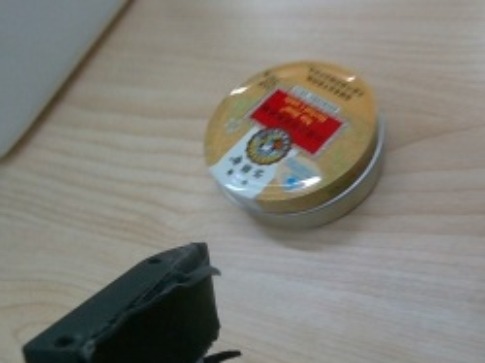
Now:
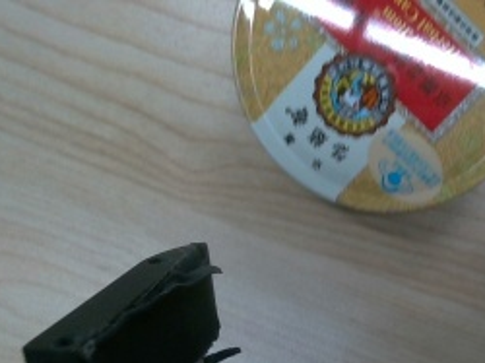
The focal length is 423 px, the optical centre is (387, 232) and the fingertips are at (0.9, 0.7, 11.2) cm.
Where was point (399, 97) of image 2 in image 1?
[294, 142]
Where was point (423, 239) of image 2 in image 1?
[332, 250]
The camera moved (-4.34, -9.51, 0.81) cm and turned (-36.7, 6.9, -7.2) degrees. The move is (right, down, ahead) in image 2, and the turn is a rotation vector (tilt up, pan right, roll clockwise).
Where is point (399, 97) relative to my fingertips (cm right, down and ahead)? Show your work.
Match in image 1: (294, 142)
Lens distortion: small
Without the rotation = (294, 142) rotated by (36.7, -6.9, 7.2) degrees = (216, -291)
Parallax in y = -291 - 97 = -388 px
Pixels from centre = -291 - 232 = -523 px
Depth = (focal length * move down - pixels from centre * move ahead) / parallax = (423 * (-9.51) - (-523) * 0.81) / (-388) = (-4022.73 - (-423.63)) / (-388) = -3599.1 / (-388) = 9.3 cm
Right of the camera = (x - centre x) * depth / focal length = (399 - 387) * 9.3 / 423 = 0.3 cm
Down from the camera = (y - centre y) * depth / focal length = (97 - 232) * 9.3 / 423 = -3.0 cm
Offset = (right, down, depth) - fingertips = (0.3, -3.0, 9.3) - (0.9, 0.7, 11.2) = (-0.6, -3.7, -1.9) cm
Between the fingers? no
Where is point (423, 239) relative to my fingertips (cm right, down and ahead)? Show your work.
Match in image 1: (332, 250)
Lens distortion: small
Without the rotation = (332, 250) rotated by (36.7, -6.9, 7.2) degrees = (277, -74)
Parallax in y = -74 - 239 = -313 px
Pixels from centre = -74 - 232 = -306 px
Depth = (focal length * move down - pixels from centre * move ahead) / parallax = (423 * (-9.51) - (-306) * 0.81) / (-313) = (-4022.73 - (-247.86)) / (-313) = -3774.87 / (-313) = 12.1 cm
Right of the camera = (x - centre x) * depth / focal length = (423 - 387) * 12.1 / 423 = 1.0 cm
Down from the camera = (y - centre y) * depth / focal length = (239 - 232) * 12.1 / 423 = 0.2 cm
Offset = (right, down, depth) - fingertips = (1.0, 0.2, 12.1) - (0.9, 0.7, 11.2) = (0.1, -0.5, 0.9) cm
Between the fingers? maybe
